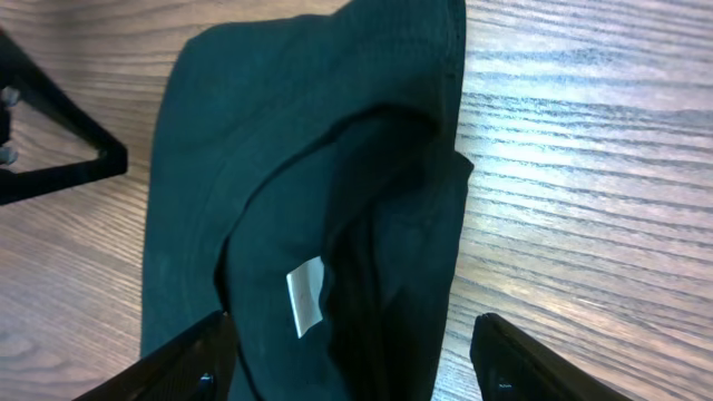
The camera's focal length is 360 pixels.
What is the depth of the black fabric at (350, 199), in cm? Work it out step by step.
Actual span ≈ 18.6 cm
Edge pixels: (149, 199), (464, 199)
Apparent span = 464 - 149 = 315 px
Depth = focal length * actual span / apparent span = 360 * 18.6 / 315 = 21.3 cm
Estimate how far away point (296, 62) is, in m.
0.192
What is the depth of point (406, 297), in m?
0.183
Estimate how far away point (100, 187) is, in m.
0.245
